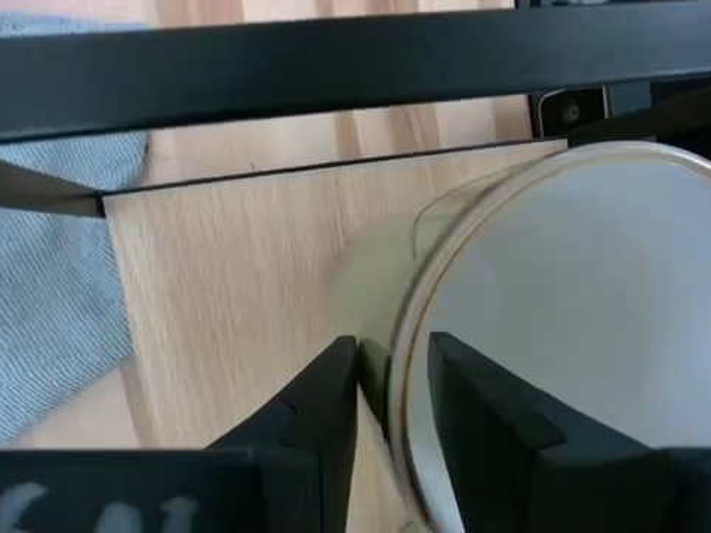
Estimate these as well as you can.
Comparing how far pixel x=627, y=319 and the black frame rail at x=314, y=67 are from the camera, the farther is pixel x=627, y=319.
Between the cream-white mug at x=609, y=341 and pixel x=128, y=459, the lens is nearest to pixel x=128, y=459.
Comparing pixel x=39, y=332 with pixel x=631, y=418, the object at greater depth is pixel x=39, y=332.
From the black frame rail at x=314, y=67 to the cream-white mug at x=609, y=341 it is 11.8 centimeters.
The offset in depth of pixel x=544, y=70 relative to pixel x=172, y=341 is -12.2 centimeters.
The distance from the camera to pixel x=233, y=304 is 19.2 centimeters.
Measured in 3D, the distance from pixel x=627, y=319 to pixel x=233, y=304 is 13.8 centimeters.
